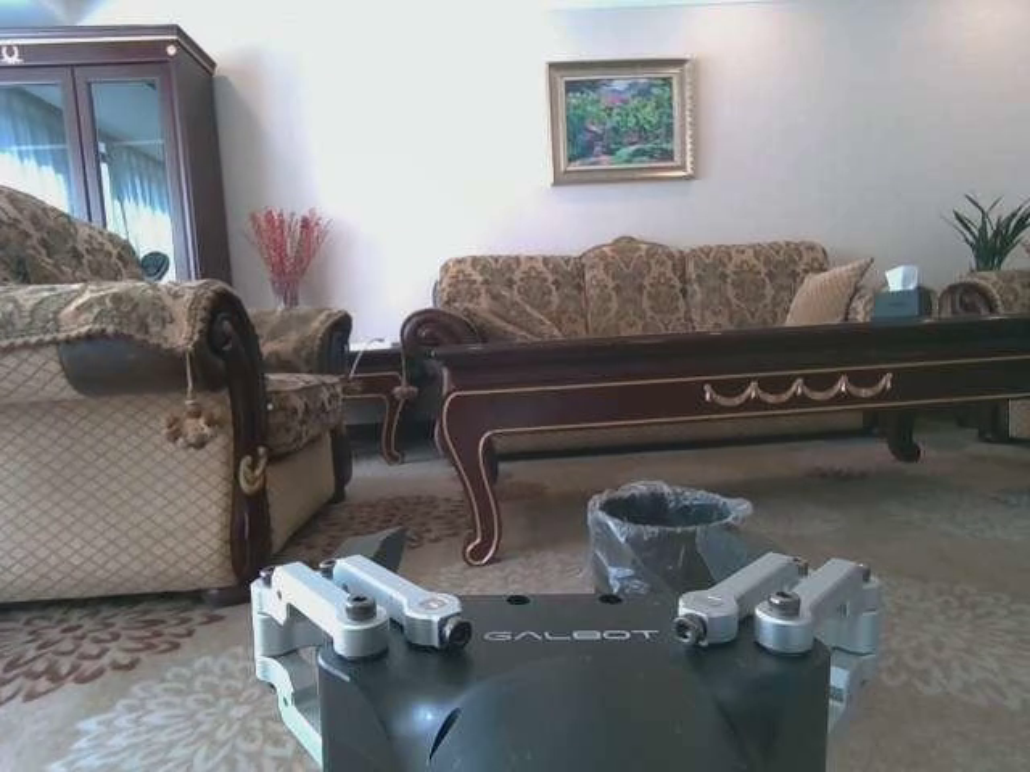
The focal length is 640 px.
Input: What's the actual width across the framed painting? [meters] Use a full sentence.
Output: The framed painting is roughly 0.79 metres across.
